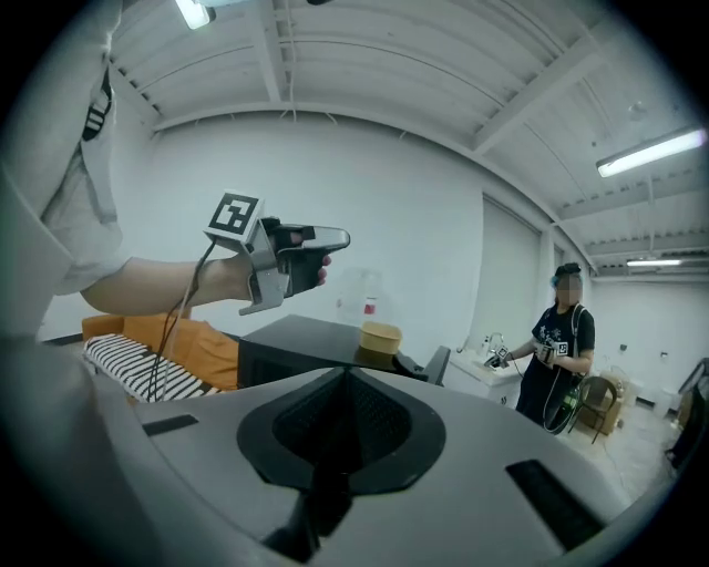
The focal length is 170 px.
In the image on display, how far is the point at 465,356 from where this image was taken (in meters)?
1.200

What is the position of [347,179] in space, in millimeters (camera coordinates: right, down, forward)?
(-51, -833, 1225)

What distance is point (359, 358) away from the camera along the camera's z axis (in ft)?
1.154

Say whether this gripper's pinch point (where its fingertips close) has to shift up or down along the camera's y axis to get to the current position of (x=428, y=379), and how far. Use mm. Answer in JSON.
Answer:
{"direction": "down", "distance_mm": 129}

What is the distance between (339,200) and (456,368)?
5.328ft

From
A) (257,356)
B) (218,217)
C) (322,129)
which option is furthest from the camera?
(322,129)

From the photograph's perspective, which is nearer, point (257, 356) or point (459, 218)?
point (257, 356)

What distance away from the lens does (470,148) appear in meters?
1.154

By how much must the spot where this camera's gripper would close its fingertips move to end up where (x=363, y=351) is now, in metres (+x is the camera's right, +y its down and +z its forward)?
(0.032, 0.116, 0.291)

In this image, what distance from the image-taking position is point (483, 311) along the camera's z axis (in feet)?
4.889

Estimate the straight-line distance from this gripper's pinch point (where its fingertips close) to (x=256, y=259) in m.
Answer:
0.154

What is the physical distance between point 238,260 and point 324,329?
0.391m

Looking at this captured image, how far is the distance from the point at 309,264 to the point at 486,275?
6.356 feet

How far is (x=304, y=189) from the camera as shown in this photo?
1187 mm

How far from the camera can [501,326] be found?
155.5 centimetres

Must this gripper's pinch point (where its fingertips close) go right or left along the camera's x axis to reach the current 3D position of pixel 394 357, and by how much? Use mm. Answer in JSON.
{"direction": "right", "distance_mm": 107}

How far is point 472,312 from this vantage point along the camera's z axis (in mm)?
1352

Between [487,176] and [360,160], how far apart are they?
4.836ft

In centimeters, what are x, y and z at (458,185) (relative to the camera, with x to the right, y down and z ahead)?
(101.6, -95.4, 134.4)

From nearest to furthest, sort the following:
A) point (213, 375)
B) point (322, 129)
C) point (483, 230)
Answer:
1. point (213, 375)
2. point (322, 129)
3. point (483, 230)

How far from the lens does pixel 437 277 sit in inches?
51.40

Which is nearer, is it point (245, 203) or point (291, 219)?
point (245, 203)

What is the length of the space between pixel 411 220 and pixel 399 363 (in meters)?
1.225

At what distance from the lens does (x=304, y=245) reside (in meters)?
0.213

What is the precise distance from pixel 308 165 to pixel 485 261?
76.21 inches

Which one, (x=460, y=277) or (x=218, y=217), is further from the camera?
(x=460, y=277)

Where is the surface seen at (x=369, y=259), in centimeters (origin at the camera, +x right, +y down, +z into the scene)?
(11.8, -17.7, 124.2)
